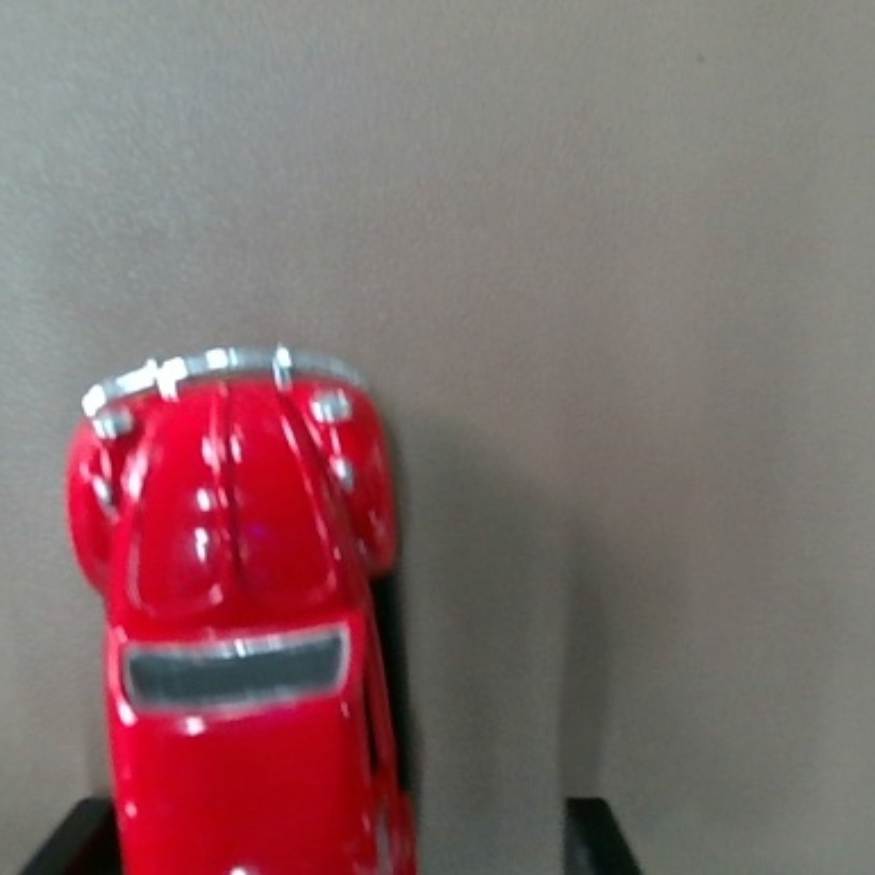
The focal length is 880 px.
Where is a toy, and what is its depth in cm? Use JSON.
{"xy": [246, 714], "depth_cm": 11.8}
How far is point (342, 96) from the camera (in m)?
0.128
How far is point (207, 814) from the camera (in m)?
0.118
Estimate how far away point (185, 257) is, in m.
0.129
